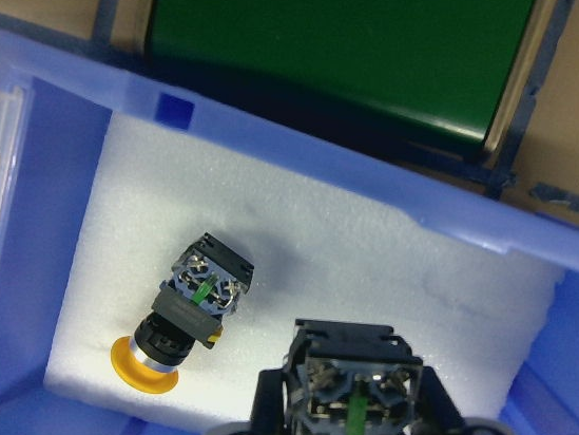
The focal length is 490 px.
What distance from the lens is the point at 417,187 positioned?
0.496 ft

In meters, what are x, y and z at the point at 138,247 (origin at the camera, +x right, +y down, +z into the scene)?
(-0.081, 0.016, 0.267)

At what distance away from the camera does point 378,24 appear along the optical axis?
20.2 centimetres

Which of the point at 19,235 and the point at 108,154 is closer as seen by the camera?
the point at 19,235

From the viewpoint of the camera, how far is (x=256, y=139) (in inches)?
5.85

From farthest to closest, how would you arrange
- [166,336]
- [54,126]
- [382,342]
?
[166,336]
[54,126]
[382,342]

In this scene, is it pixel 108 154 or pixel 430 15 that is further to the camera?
pixel 108 154

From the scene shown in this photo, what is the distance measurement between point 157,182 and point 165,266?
46mm

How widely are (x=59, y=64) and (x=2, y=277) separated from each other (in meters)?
0.110

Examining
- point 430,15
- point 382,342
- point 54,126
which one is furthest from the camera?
point 54,126

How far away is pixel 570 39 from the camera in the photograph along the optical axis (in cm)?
27.4

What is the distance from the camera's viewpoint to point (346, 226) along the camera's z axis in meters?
0.261

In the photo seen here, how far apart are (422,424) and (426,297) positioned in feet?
0.497

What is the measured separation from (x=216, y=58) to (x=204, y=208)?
83 mm

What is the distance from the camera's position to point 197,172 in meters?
0.257

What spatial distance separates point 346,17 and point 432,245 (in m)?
0.127

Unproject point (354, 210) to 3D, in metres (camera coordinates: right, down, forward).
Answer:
(0.035, -0.004, 0.259)

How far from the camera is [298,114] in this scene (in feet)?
0.739

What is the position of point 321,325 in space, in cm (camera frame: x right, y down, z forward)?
(1.0, 3.3, 15.0)

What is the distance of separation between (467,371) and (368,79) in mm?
175

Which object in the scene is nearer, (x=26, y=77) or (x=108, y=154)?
(x=26, y=77)

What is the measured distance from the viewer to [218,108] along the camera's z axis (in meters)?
0.147

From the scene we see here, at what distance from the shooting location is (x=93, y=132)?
24.9 centimetres
